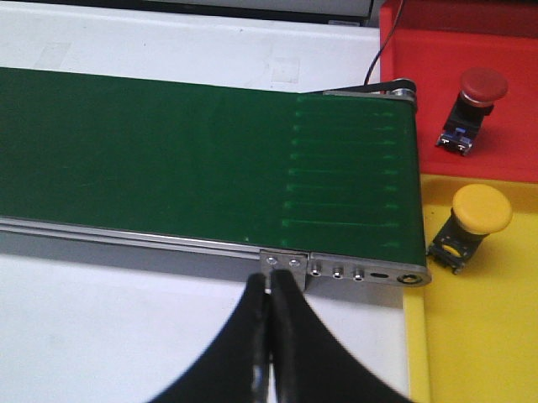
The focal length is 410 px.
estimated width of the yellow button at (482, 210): 4 centimeters
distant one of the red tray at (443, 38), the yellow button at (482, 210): the red tray
